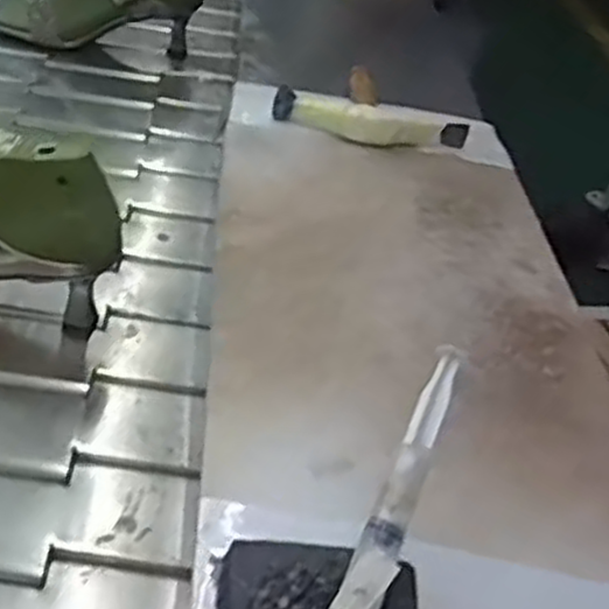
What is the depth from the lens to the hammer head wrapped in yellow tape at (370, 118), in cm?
75.0
